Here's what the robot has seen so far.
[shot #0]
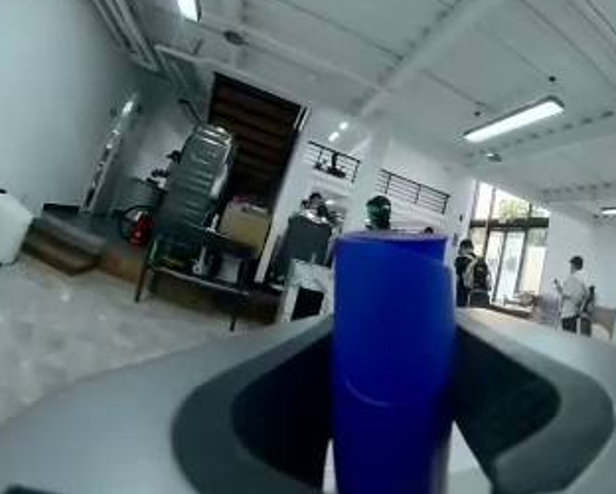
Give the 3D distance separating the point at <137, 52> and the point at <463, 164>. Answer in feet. 15.8
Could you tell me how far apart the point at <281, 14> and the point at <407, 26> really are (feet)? 3.9
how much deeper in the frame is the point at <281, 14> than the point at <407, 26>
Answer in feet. 1.3
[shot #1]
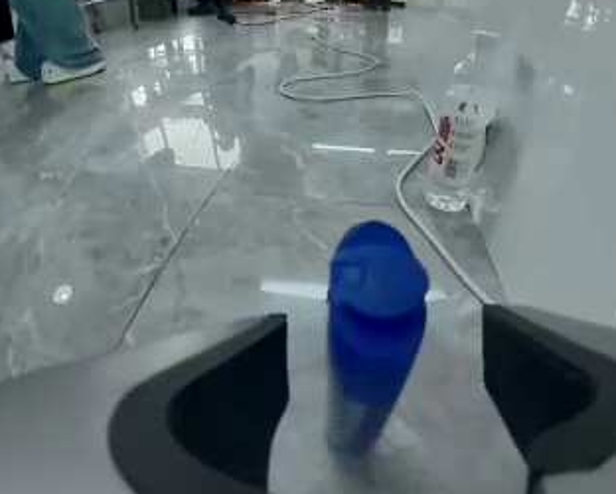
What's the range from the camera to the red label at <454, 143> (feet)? 1.0
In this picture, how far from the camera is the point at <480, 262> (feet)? 1.0
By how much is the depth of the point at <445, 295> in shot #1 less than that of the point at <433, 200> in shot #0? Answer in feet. 15.5
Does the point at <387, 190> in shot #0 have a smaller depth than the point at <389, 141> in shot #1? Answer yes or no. no
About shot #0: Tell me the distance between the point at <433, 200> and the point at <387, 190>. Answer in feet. 3.0
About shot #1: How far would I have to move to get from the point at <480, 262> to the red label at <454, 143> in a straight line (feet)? 0.5
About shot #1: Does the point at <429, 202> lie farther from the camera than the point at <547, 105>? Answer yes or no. yes
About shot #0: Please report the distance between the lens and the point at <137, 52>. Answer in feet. 10.8
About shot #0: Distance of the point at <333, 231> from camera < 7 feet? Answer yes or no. no
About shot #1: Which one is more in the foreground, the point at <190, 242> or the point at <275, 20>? point at <190, 242>
